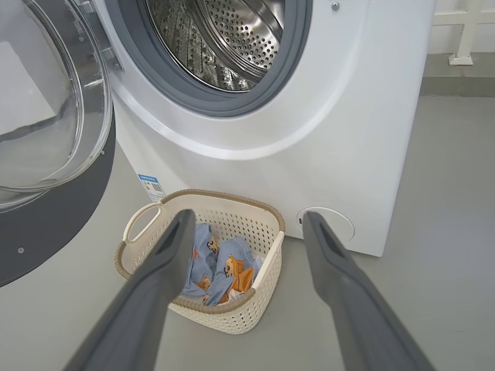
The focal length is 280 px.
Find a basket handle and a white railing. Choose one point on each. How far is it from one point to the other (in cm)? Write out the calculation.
Basket handle: at (158, 205), depth ~ 57.5 cm
White railing: at (471, 17), depth ~ 80.1 cm
Gap across the image ~ 102.3 cm
Depth gap = 80.1 - 57.5 = 22.6 cm
Distance = sqrt(gap across the image**2 + depth gap**2) = sqrt(102.3**2 + 22.6**2) = 104.8 cm
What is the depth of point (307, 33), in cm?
32.8
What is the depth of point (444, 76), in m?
0.857
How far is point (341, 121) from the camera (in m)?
0.359
